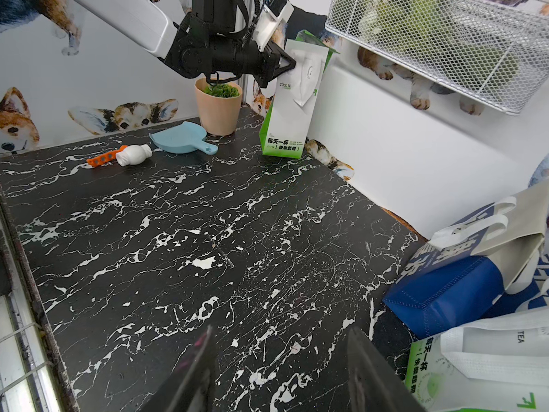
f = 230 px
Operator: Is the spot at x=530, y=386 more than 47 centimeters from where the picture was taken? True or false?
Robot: False.
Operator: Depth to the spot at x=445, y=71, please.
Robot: 38.4 centimeters.
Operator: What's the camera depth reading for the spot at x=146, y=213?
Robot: 48.9 centimeters.
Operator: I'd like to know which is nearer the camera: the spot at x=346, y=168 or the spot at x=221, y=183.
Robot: The spot at x=221, y=183.
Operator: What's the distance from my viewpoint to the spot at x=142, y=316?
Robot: 36.2 centimeters.
